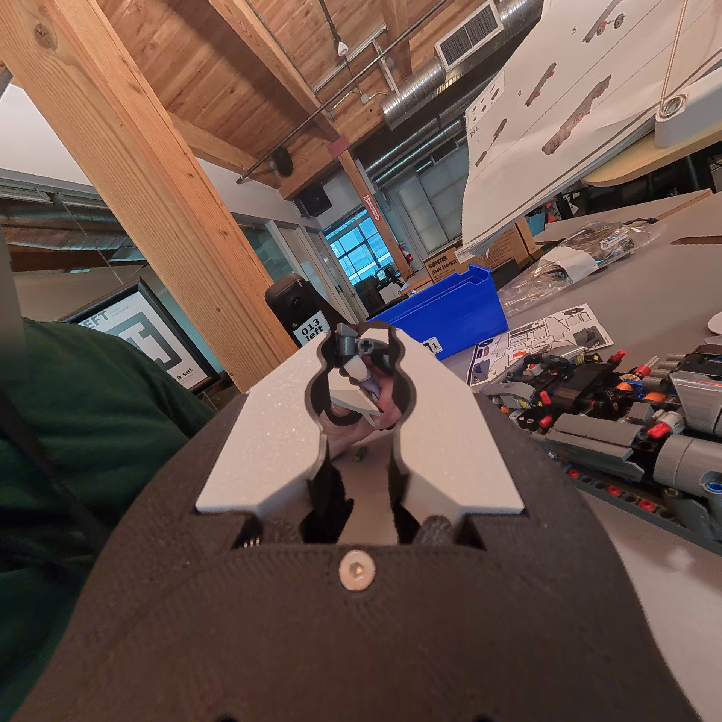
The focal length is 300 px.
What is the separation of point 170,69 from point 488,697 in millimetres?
4156

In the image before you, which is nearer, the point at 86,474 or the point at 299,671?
the point at 299,671

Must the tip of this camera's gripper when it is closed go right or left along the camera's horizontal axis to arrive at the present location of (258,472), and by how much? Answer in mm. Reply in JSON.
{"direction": "left", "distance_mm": 24}

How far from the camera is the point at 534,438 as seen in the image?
0.211m

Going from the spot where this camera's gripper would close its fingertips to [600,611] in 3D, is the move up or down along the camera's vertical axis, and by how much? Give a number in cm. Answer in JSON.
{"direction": "down", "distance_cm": 5.5}

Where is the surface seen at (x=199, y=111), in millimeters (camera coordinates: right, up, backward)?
(-1754, 2720, -3298)

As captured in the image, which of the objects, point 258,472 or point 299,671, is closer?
point 299,671

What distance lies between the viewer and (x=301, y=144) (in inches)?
183.04

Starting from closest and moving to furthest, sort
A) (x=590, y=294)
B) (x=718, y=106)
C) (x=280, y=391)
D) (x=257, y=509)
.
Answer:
(x=257, y=509)
(x=280, y=391)
(x=718, y=106)
(x=590, y=294)

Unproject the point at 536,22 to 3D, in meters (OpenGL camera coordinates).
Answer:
(2.115, 4.092, -3.661)

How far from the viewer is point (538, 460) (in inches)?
2.88

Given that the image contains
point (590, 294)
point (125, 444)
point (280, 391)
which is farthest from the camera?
point (590, 294)

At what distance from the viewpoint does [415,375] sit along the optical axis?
0.101 m

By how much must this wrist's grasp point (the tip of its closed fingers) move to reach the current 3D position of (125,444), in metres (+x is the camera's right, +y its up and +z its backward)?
(-0.247, -0.103, -0.165)

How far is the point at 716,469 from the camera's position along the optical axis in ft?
0.409

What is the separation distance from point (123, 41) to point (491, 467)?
3.882 metres

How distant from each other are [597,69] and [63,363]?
1.815ft

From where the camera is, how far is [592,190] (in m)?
2.247

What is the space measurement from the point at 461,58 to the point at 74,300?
15.716 ft

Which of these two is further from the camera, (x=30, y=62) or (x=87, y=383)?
(x=30, y=62)

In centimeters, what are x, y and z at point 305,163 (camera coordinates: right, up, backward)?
(-88.1, 313.4, -481.3)

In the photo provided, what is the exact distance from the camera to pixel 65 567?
22.6cm

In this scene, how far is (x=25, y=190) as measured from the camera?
1788mm

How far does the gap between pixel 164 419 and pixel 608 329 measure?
0.541 m

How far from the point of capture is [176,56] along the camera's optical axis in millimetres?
2657

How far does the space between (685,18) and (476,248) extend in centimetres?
19.2

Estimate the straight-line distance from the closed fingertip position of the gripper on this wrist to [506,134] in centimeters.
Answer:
32.1
